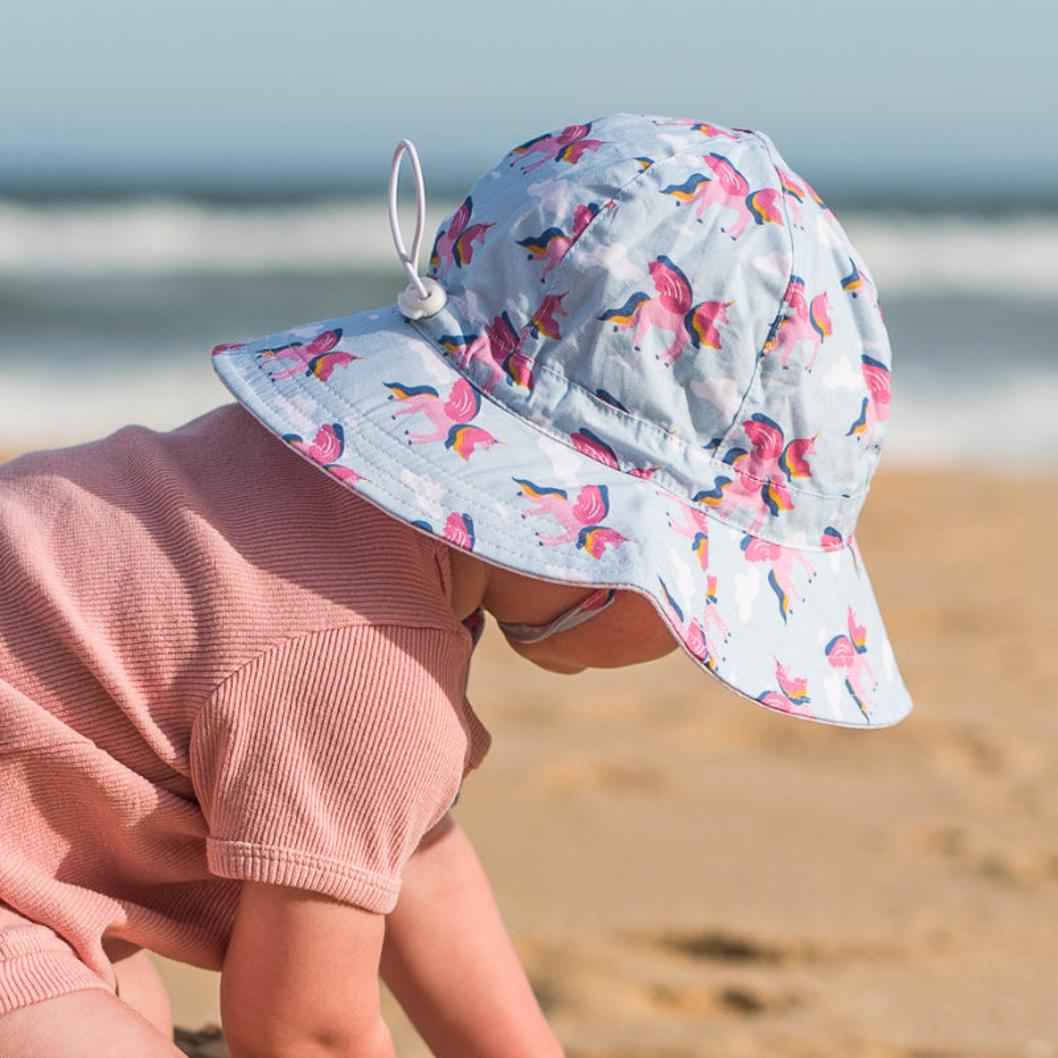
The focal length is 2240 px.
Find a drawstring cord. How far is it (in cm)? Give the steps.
Pixel: (418, 284)
Opposite edges: (401, 140), (421, 319)
Size in pixels = √((421 - 401)² + (319 - 140)²) = 180 px
True size ≈ 6.4 cm
Distance from the camera = focal length · true size / size in pixels = 2240 · 6.4 / 180 = 79.6 cm
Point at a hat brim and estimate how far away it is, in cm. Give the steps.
Pixel: (568, 515)
Opposite edges: (234, 345), (906, 694)
Size in pixels = √((906 - 234)² + (694 - 345)²) = 757 px
True size ≈ 26.3 cm
Distance from the camera = focal length · true size / size in pixels = 2240 · 26.3 / 757 = 77.8 cm
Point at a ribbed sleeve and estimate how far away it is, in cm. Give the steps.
Pixel: (335, 758)
Opposite edges: (210, 869), (459, 644)
Size in pixels = √((459 - 210)² + (869 - 644)²) = 336 px
True size ≈ 11.1 cm
Distance from the camera = focal length · true size / size in pixels = 2240 · 11.1 / 336 = 74.0 cm
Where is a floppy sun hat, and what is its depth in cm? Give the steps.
Pixel: (631, 396)
Opposite edges: (398, 247), (906, 692)
Size in pixels = √((906 - 398)² + (692 - 247)²) = 675 px
True size ≈ 23.7 cm
Distance from the camera = focal length · true size / size in pixels = 2240 · 23.7 / 675 = 78.6 cm
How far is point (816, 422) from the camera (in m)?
0.808
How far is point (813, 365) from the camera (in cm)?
80.1
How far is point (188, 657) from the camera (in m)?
0.754
